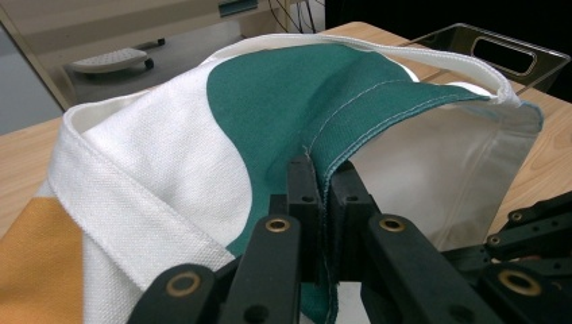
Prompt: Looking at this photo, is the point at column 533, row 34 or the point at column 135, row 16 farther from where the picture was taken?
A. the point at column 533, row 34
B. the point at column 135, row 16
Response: B.

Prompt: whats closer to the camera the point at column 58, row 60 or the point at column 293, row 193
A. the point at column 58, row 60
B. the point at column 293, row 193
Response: B.

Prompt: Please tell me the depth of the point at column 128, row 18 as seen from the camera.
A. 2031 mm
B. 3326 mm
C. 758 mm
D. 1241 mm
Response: D.

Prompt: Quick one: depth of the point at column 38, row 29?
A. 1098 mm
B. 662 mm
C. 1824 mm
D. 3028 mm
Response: A.

